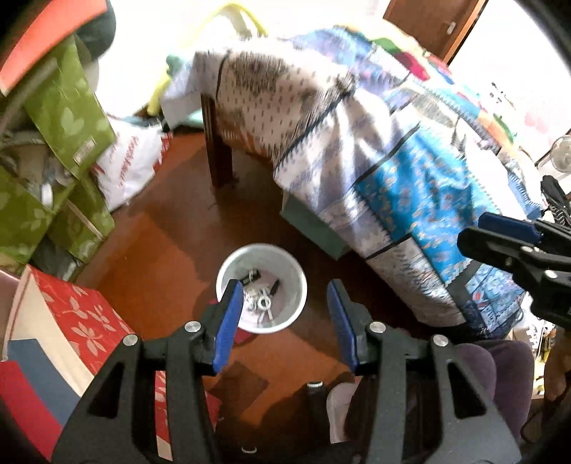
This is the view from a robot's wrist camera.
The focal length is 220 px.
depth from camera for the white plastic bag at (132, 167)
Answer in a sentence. The camera sees the white plastic bag at (132, 167) at a depth of 22 in.
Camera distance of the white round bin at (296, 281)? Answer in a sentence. The white round bin at (296, 281) sits 19 in from the camera.
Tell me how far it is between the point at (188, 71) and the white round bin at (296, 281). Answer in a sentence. The distance separating the point at (188, 71) and the white round bin at (296, 281) is roughly 19 in.
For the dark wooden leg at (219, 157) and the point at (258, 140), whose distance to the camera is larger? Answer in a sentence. Out of the dark wooden leg at (219, 157) and the point at (258, 140), the one further from the camera is the dark wooden leg at (219, 157).
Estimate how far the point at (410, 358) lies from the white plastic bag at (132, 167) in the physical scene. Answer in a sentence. The direct distance between the white plastic bag at (132, 167) and the point at (410, 358) works out to 31 in.
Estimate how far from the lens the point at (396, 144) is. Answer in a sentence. The point at (396, 144) lies at roughly 11 in from the camera.
